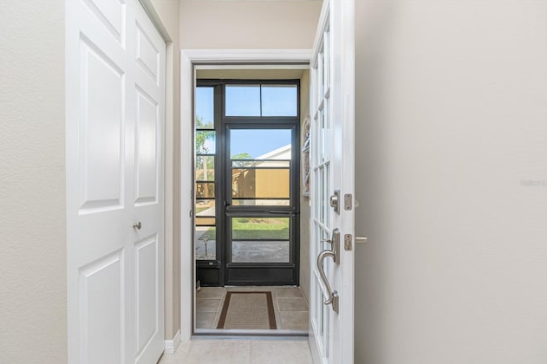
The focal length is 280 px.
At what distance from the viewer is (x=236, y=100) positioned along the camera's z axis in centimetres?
333

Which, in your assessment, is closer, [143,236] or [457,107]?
[457,107]

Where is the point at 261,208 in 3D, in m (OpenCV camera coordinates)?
(-0.14, 0.31, 3.34)

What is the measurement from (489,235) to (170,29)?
2.02 metres

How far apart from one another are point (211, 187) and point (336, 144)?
253 cm

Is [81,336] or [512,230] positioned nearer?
[512,230]

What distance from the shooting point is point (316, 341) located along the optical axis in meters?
1.57

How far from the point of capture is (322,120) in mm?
1472

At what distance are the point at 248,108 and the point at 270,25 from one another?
1.35 metres

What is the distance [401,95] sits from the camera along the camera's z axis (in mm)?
870

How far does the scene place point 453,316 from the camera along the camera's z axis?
625 millimetres

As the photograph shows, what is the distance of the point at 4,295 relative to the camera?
66 centimetres

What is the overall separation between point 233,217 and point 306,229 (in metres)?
0.90

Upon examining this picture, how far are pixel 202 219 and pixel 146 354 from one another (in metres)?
1.86

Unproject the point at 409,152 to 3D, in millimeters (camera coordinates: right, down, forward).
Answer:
(397, -87, 825)

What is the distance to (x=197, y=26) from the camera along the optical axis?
6.65ft

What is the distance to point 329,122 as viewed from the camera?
3.94 ft

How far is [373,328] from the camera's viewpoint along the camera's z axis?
111cm

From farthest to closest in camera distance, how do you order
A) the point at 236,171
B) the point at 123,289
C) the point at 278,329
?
the point at 236,171 → the point at 278,329 → the point at 123,289

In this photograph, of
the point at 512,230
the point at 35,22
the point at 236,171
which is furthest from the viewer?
the point at 236,171

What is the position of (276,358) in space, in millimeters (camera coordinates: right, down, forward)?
(23, 1159, 1853)

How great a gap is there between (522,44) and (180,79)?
1.96 metres

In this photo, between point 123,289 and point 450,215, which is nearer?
point 450,215
